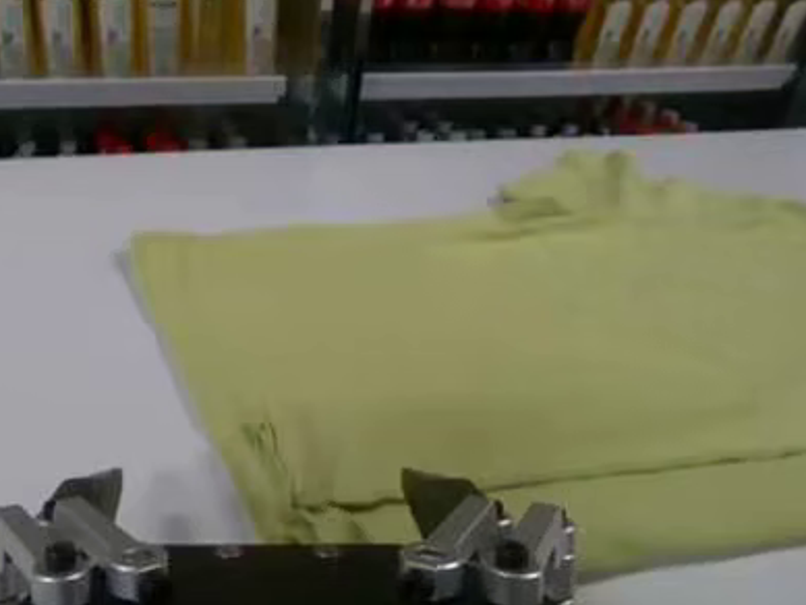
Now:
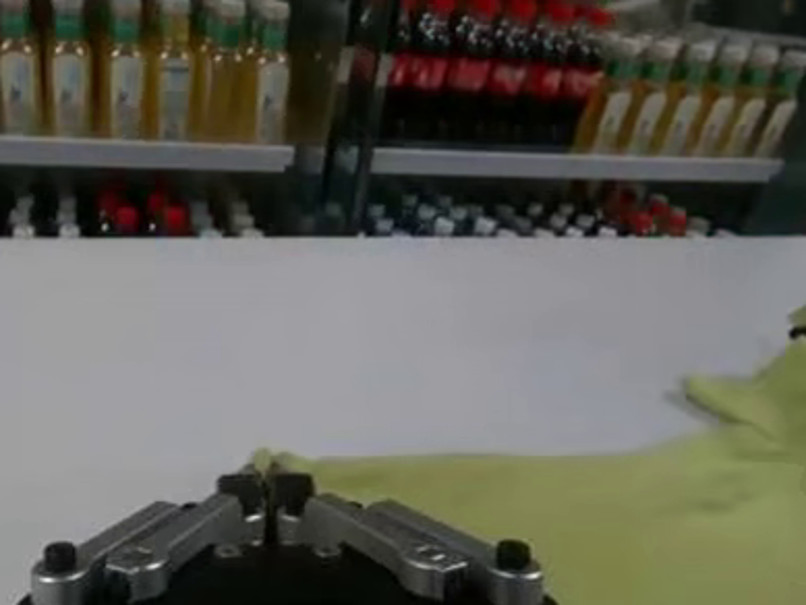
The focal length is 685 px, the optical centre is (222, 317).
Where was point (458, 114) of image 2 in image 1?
[452, 35]
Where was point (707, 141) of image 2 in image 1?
[714, 49]
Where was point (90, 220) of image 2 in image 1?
hidden
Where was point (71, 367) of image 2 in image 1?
[40, 259]
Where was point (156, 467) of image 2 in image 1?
[109, 333]
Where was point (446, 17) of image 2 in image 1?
out of view
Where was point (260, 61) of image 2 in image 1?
out of view
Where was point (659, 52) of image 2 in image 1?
out of view
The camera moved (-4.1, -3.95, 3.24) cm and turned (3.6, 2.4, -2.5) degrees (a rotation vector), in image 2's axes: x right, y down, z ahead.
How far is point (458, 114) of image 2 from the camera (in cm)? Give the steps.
In image 1: (452, 35)
Lens distortion: small
Corrected for the turn = (452, 35) rotated by (-3.6, -2.4, 2.5) degrees = (426, 97)
Disparity in x = 426 - 458 = -32 px
Pixels from centre = 426 - 222 = 204 px
Depth = (focal length * move right - pixels from centre * move ahead) / disparity = (685 * (-4.1) - 204 * 3.24) / (-32) = (-2808.5 - 660.96) / (-32) = -3469.46 / (-32) = 108.4 cm
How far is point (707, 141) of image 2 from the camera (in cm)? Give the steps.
In image 1: (714, 49)
Lens distortion: small
Corrected for the turn = (714, 49) rotated by (-3.6, -2.4, 2.5) degrees = (672, 124)
Disparity in x = 672 - 707 = -35 px
Pixels from centre = 672 - 222 = 450 px
Depth = (focal length * move right - pixels from centre * move ahead) / disparity = (685 * (-4.1) - 450 * 3.24) / (-35) = (-2808.5 - 1458) / (-35) = -4266.5 / (-35) = 121.9 cm
